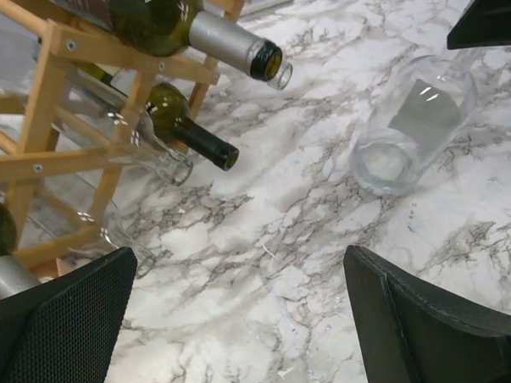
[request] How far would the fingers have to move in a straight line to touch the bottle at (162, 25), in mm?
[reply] The straight-line distance between the gripper tips and the bottle at (162, 25) is 218 millimeters.
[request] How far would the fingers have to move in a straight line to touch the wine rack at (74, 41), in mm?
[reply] The straight-line distance between the gripper tips and the wine rack at (74, 41) is 228 millimeters.
